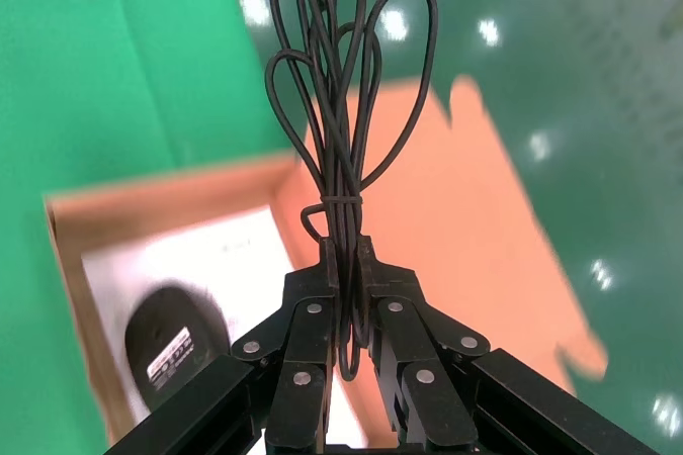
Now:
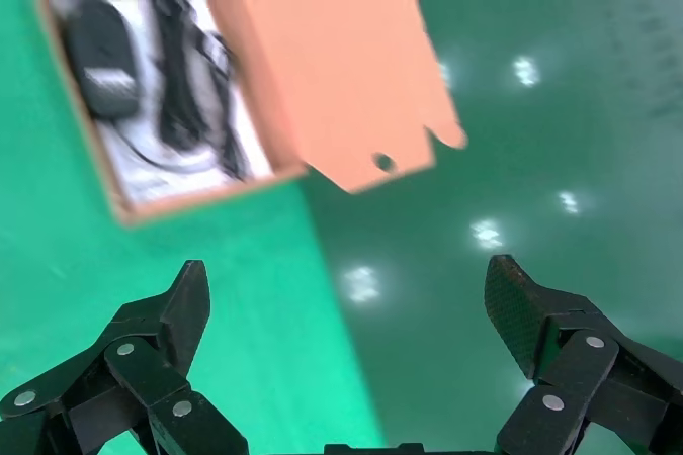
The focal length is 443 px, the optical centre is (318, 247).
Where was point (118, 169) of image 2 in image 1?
out of view
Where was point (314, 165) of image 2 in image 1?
hidden
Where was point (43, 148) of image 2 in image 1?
[49, 450]
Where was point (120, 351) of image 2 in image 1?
on the gripper
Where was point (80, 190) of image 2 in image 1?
out of view
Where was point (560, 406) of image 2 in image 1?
on the gripper
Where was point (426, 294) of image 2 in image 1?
out of view
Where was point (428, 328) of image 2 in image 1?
out of view
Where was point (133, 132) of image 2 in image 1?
hidden
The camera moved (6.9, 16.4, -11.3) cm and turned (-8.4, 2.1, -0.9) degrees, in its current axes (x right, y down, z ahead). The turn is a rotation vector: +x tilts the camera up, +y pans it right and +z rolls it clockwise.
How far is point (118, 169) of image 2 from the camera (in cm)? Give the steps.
Match in image 1: out of view, so can't triangulate
Estimated depth ≈ 40.4 cm
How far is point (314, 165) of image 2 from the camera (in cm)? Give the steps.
Match in image 1: hidden, so can't triangulate
Estimated depth ≈ 45.4 cm
